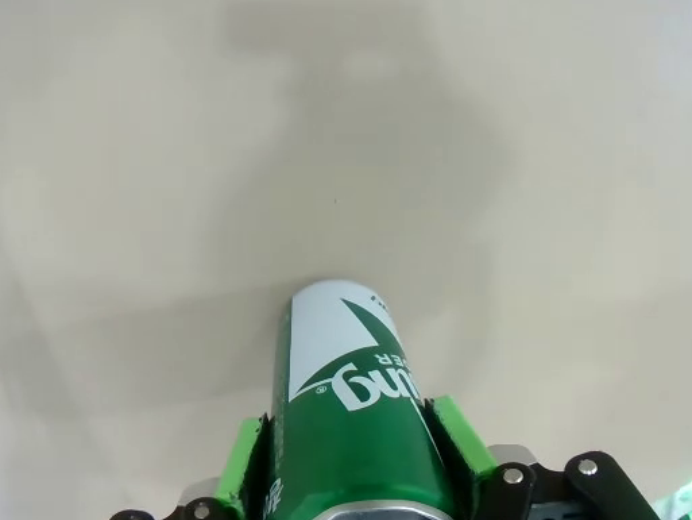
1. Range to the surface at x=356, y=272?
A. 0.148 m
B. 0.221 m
B
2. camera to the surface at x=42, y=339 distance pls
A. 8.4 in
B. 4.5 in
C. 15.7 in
A
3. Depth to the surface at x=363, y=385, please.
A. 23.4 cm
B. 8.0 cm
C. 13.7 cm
C
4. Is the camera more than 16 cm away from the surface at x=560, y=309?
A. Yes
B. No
A
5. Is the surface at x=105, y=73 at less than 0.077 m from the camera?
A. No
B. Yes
A
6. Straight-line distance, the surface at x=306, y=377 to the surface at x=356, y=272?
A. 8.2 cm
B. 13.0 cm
A
